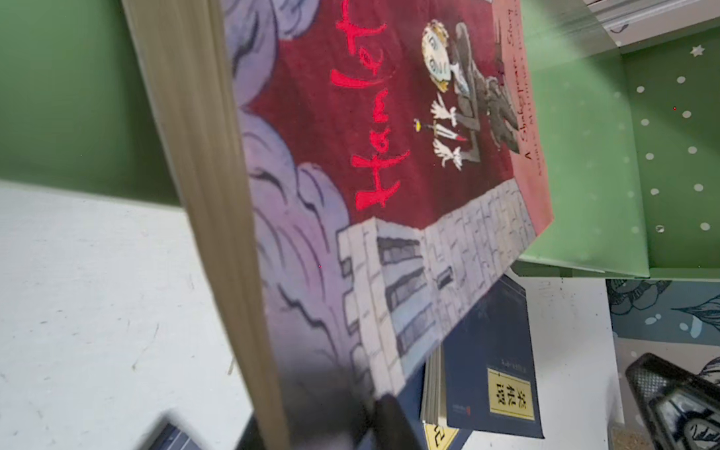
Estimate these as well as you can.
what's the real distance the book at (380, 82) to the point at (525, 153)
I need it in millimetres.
113 millimetres.

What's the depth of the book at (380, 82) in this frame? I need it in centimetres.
11.9 centimetres.

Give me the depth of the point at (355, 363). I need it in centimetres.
10.1 centimetres.

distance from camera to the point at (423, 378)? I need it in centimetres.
33.9 centimetres.

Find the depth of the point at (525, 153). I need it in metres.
0.209 metres.

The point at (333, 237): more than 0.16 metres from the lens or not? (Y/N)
N.

